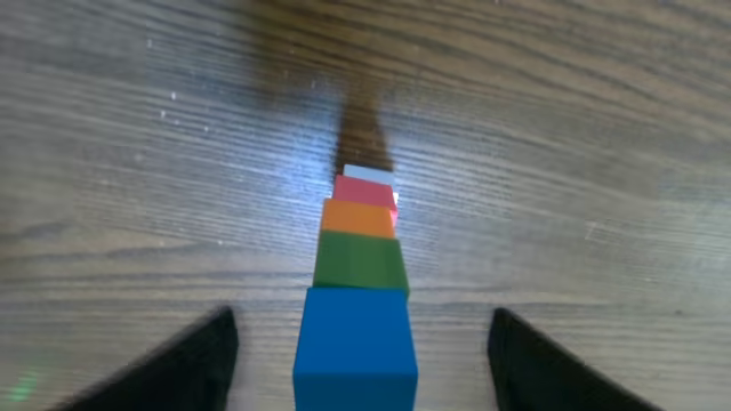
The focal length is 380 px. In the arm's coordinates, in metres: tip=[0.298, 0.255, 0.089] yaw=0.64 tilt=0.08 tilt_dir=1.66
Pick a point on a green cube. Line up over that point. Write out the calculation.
Green cube: at (359, 263)
Where the gripper would land: (364, 313)
Gap right in the image ~ 0.000 m
Gap up in the image ~ 0.003 m
Image right, in the arm's axes = (cos(yaw), sin(yaw)) = (cos(0.64), sin(0.64)) = (0.802, 0.597)
Image up, in the arm's axes = (-sin(yaw), cos(yaw)) = (-0.597, 0.802)
Move = gap right * image right + gap up * image up = 0.000 * (0.802, 0.597) + 0.003 * (-0.597, 0.802) = (-0.002, 0.002) m
Goal = tip + move = (0.298, 0.255) + (-0.002, 0.002) = (0.296, 0.257) m
Length of the move = sqrt((-0.002)**2 + 0.002**2) = 0.003 m
Lined up to begin with (within 0.02 m)? 0.003 < 0.02, so yes
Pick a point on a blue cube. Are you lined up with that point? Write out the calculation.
Blue cube: at (356, 370)
Where the gripper would land: (364, 313)
Gap right in the image ~ -0.001 m
Gap up in the image ~ -0.005 m
Image right, in the arm's axes = (cos(yaw), sin(yaw)) = (cos(0.64), sin(0.64)) = (0.802, 0.597)
Image up, in the arm's axes = (-sin(yaw), cos(yaw)) = (-0.597, 0.802)
Move = gap right * image right + gap up * image up = -0.001 * (0.802, 0.597) + (-0.005) * (-0.597, 0.802) = (0.002, -0.005) m
Goal = tip + move = (0.298, 0.255) + (0.002, -0.005) = (0.300, 0.250) m
Length of the move = sqrt(0.002**2 + (-0.005)**2) = 0.005 m
Lined up (within 0.02 m)? 0.005 < 0.02, so yes
